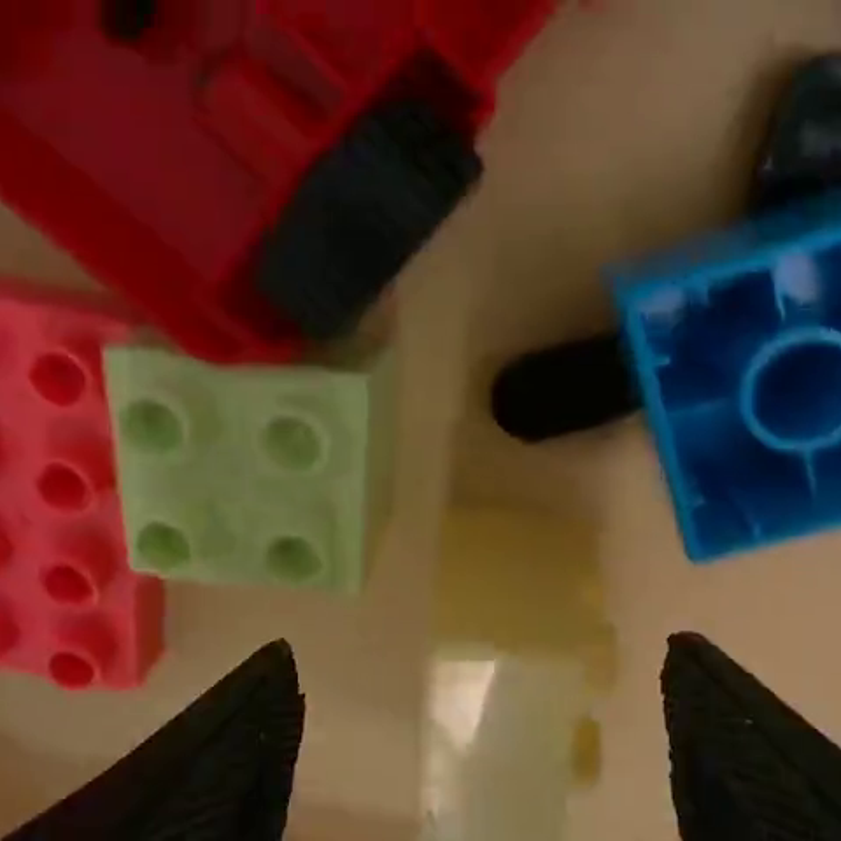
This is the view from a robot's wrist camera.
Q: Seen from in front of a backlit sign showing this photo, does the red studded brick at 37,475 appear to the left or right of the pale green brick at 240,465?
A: left
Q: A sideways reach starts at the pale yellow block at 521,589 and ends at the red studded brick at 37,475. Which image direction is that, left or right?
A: left
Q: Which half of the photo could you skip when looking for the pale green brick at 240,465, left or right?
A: right
